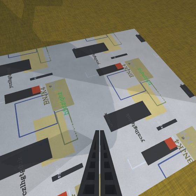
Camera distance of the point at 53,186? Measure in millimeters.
104 mm.
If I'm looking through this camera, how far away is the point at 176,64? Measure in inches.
7.4 in.
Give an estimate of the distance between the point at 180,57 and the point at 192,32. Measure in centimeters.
8.7 cm.
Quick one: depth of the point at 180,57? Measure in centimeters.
19.6 cm.
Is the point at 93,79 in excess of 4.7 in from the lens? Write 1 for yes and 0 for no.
1
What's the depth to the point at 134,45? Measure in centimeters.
20.2 cm.
